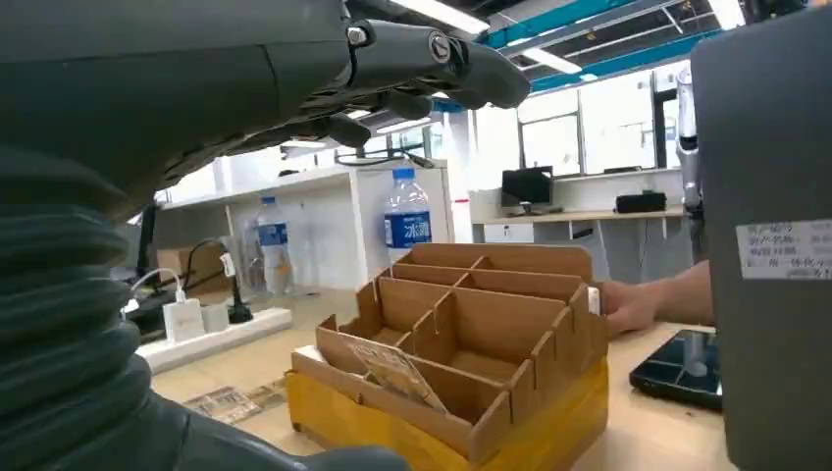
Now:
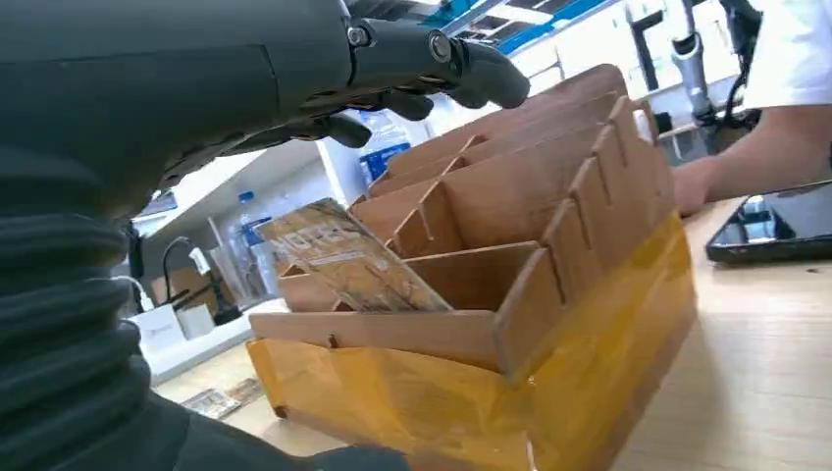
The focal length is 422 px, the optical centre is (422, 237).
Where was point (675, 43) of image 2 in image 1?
[681, 138]
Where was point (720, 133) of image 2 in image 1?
[703, 229]
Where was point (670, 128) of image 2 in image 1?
[663, 207]
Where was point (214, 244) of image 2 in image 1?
[225, 232]
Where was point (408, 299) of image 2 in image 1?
[422, 398]
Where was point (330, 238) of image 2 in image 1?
[387, 358]
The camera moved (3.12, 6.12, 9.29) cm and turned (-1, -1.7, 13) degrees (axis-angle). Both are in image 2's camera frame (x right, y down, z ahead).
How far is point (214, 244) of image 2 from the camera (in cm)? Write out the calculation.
Same point in image 1: (225, 232)
Lens distortion: small
Corrected for the turn = (225, 232) rotated by (1, 1.7, -13) degrees = (243, 267)
Parallax in x = 243 - 214 = 29 px
Pixels from centre = 243 - 422 = -179 px
Depth = (focal length × move right - pixels from centre × move ahead) / parallax = (422 × 3.12 - (-179) × 9.29) / 29 = (1316.64 - (-1662.91)) / 29 = 2979.55 / 29 = 102.7 cm
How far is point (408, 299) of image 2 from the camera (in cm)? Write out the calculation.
Same point in image 1: (422, 398)
Lens distortion: small
Corrected for the turn = (422, 398) rotated by (1, 1.7, -13) degrees = (470, 384)
Parallax in y = 384 - 299 = 85 px
Pixels from centre = 384 - 237 = 147 px
Depth = (focal length × move down - pixels from centre × move ahead) / parallax = (422 × 6.12 - 147 × 9.29) / 85 = (2582.64 - 1365.63) / 85 = 1217.01 / 85 = 14.3 cm
